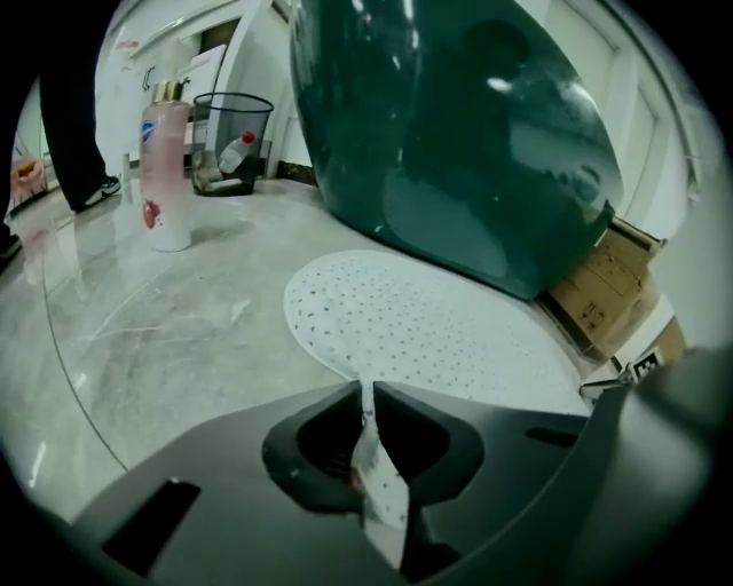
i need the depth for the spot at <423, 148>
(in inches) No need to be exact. 9
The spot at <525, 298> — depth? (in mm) 481
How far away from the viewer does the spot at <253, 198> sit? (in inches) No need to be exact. 16
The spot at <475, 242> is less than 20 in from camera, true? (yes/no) yes
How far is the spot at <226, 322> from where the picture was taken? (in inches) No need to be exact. 5
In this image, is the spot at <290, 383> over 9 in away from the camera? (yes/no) no
